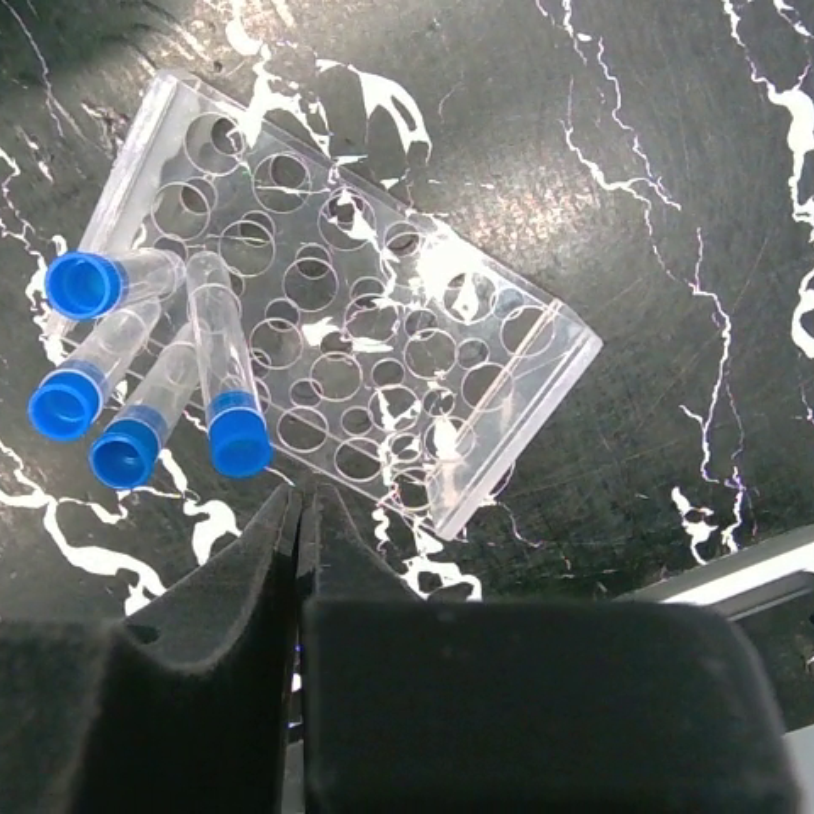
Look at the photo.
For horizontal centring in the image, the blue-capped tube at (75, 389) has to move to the right.
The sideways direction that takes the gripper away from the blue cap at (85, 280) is right.
